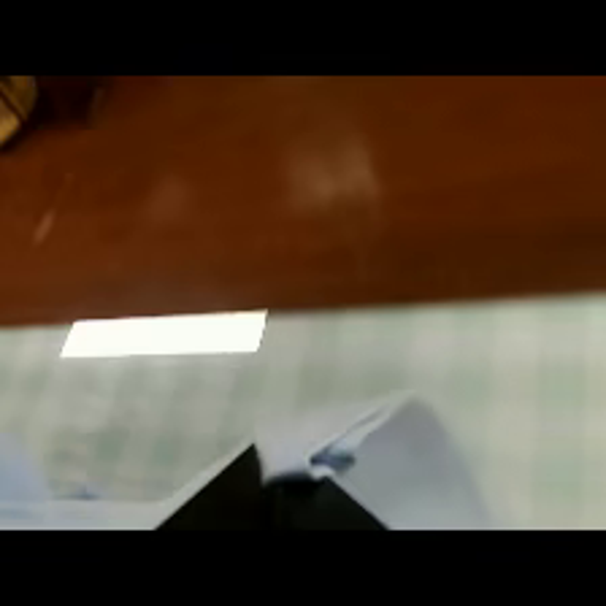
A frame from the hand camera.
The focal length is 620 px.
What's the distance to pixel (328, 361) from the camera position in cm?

62.7 cm

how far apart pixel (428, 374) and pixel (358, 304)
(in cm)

10.7 cm

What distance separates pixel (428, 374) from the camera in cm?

57.8 cm

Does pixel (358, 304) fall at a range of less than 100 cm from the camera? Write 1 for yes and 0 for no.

1

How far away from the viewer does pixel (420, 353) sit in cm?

59.0 cm

